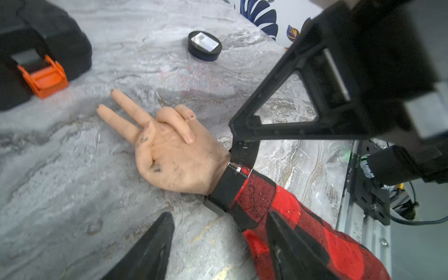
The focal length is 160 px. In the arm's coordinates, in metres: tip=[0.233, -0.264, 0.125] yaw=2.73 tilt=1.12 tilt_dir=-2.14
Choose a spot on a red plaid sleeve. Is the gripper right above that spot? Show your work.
Red plaid sleeve: pixel (262, 196)
Where the gripper would land: (191, 237)
Gap right in the image ≈ 0.057 m
Gap up in the image ≈ 0.028 m
Image right, in the arm's axes = (cos(yaw), sin(yaw)) = (cos(2.73), sin(2.73)) = (-0.916, 0.400)
Image up, in the arm's axes = (-sin(yaw), cos(yaw)) = (-0.400, -0.916)
Move = gap right · image right + gap up · image up = 0.057 · (-0.916, 0.400) + 0.028 · (-0.400, -0.916) = (-0.063, -0.003) m
Goal = tip + move = (0.233, -0.264) + (-0.063, -0.003) = (0.170, -0.267) m
Length of the move = √((-0.063)² + (-0.003)²) = 0.063 m
Lined up (within 0.02 m)? 0.063 ≥ 0.02, so no
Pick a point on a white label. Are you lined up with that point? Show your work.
White label: pixel (201, 39)
Where the gripper would land: (191, 237)
Gap right in the image ≈ -0.020 m (measured in the arm's xy plane; from this camera angle, the point appears right of the landing spot)
Gap up in the image ≈ 0.366 m
Image right, in the arm's axes = (cos(yaw), sin(yaw)) = (cos(2.73), sin(2.73)) = (-0.916, 0.400)
Image up, in the arm's axes = (-sin(yaw), cos(yaw)) = (-0.400, -0.916)
Move = gap right · image right + gap up · image up = -0.020 · (-0.916, 0.400) + 0.366 · (-0.400, -0.916) = (-0.128, -0.343) m
Goal = tip + move = (0.233, -0.264) + (-0.128, -0.343) = (0.105, -0.607) m
Length of the move = √((-0.128)² + (-0.343)²) = 0.366 m
Lined up (within 0.02 m)? 0.366 ≥ 0.02, so no
